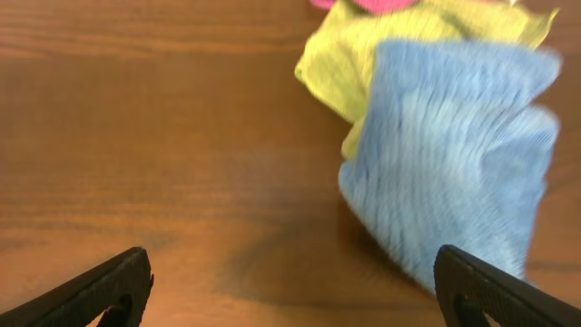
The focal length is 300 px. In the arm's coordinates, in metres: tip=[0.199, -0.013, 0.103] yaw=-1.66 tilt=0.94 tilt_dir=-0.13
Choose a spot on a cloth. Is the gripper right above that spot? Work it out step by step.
Cloth: pixel (442, 183)
Spot straight below the gripper: (279, 300)
Offset right in the image ≈ 0.113 m
Offset up in the image ≈ 0.074 m
Image right, in the arm's axes = (cos(yaw), sin(yaw)) = (cos(-1.66), sin(-1.66)) = (-0.089, -0.996)
Image up, in the arm's axes = (-sin(yaw), cos(yaw)) = (0.996, -0.089)
Move = offset right · image right + offset up · image up = 0.113 · (-0.089, -0.996) + 0.074 · (0.996, -0.089) = (0.064, -0.119) m
New position = tip + move = (0.199, -0.013) + (0.064, -0.119) = (0.263, -0.132) m
Distance to move = √(0.064² + (-0.119)²) = 0.135 m
Lined up (within 0.02 m)? 0.135 ≥ 0.02, so no
